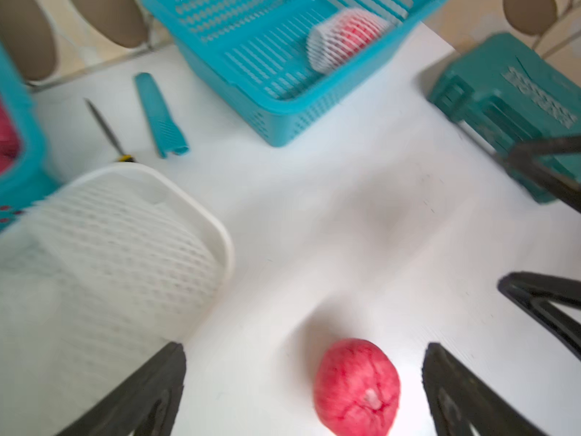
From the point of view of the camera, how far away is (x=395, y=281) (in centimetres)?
27.4

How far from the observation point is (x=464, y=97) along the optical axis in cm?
34.4

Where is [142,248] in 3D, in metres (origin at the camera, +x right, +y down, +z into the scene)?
(-0.116, 0.023, 0.200)

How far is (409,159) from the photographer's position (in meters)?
0.341

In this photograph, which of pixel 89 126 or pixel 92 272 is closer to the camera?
pixel 92 272

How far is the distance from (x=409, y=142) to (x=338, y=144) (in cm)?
11.0

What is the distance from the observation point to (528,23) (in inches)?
15.94

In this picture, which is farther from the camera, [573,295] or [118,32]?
[118,32]

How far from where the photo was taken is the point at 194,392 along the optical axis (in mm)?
223

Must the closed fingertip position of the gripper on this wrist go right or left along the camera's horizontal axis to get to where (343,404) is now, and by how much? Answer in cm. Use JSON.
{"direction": "right", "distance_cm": 3.4}

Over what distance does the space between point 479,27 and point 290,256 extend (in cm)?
57.3

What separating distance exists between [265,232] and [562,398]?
36.1cm

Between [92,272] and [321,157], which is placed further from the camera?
[321,157]

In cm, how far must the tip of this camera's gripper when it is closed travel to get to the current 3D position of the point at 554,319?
12.1

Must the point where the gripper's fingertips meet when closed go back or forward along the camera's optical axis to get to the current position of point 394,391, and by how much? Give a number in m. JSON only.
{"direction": "forward", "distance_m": 0.092}

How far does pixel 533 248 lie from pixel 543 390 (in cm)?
15.7

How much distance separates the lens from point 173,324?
192 millimetres

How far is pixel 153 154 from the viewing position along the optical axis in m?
0.307

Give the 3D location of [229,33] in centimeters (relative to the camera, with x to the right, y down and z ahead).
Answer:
(-9.4, -26.8, 38.3)

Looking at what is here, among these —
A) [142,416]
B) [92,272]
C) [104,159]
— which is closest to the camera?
[142,416]

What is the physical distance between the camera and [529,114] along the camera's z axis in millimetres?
327

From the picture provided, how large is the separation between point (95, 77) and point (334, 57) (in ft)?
1.066

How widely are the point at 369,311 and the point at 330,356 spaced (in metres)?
0.080

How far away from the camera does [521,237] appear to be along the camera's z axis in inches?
12.25

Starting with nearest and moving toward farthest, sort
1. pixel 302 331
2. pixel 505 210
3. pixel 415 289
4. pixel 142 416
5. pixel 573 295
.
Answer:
pixel 142 416 < pixel 573 295 < pixel 302 331 < pixel 415 289 < pixel 505 210

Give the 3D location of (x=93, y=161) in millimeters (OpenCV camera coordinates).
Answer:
(-228, -62, 297)

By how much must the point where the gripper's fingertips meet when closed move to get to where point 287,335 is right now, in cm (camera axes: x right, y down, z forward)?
(-0.8, 6.0, 15.0)
